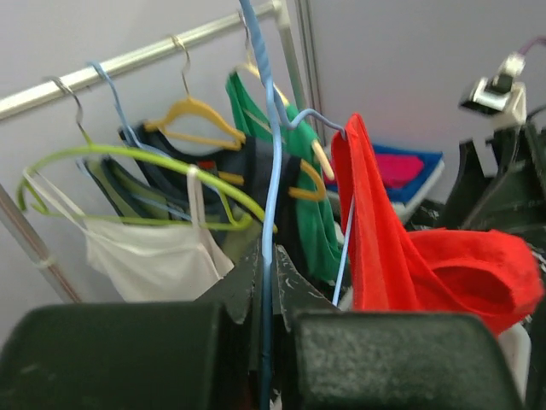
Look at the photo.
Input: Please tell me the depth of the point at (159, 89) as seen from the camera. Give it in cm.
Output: Close to 69.8cm.
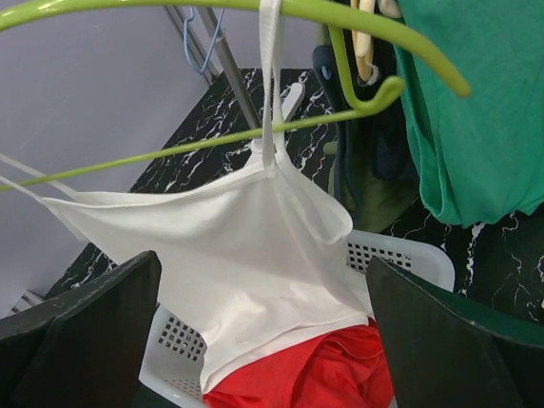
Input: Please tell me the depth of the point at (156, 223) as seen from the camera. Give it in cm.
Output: Close to 30.6cm.
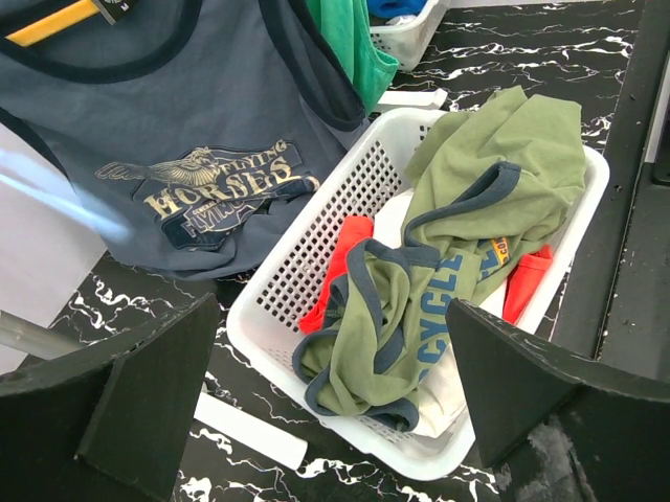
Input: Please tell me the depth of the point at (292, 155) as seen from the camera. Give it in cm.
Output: Close to 52.1cm.
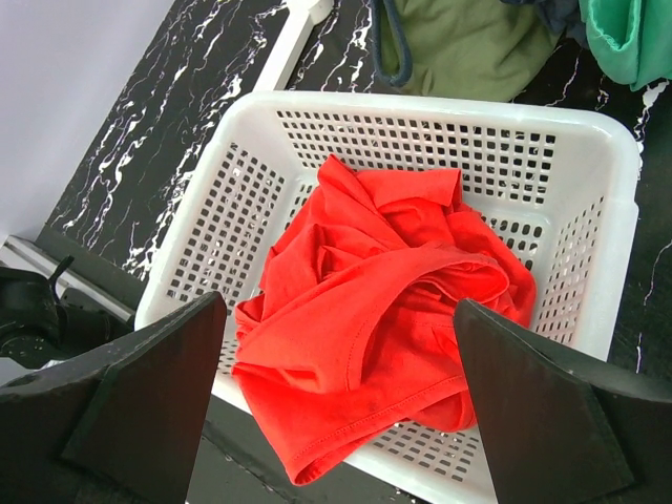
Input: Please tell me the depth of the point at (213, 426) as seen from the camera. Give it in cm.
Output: Close to 41.6cm.
